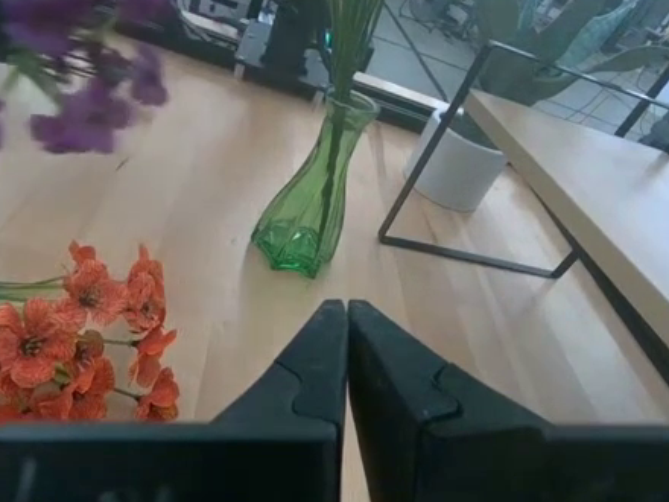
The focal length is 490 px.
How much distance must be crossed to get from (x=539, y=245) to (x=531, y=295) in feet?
0.358

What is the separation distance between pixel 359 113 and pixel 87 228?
0.637 feet

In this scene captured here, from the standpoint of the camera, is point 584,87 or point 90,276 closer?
point 90,276

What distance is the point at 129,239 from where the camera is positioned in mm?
327

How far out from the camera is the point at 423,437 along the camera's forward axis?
0.202 ft

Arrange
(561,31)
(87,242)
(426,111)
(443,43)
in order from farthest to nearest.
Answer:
(443,43), (426,111), (561,31), (87,242)

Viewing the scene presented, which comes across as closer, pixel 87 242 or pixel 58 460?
pixel 58 460

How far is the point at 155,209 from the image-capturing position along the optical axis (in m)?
0.361

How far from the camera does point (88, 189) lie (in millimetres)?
351

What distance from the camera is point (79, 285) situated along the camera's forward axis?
0.212 m

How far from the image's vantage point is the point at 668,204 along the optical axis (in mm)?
309

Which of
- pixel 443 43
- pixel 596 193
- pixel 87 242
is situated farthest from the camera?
pixel 443 43

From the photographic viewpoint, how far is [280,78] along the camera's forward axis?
618mm

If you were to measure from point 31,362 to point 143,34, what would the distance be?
20.90 inches

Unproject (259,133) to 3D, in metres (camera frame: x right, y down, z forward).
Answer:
(-0.081, -0.125, 0.522)

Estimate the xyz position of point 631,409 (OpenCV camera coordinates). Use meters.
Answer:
(0.225, 0.121, 0.389)

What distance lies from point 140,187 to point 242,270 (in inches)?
4.33

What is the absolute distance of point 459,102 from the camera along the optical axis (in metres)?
0.363

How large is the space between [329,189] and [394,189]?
203 millimetres

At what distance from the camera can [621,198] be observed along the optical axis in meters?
0.287

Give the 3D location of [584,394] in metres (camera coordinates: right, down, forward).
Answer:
(0.187, 0.108, 0.381)

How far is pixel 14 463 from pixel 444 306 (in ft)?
1.274

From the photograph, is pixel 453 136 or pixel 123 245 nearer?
pixel 123 245
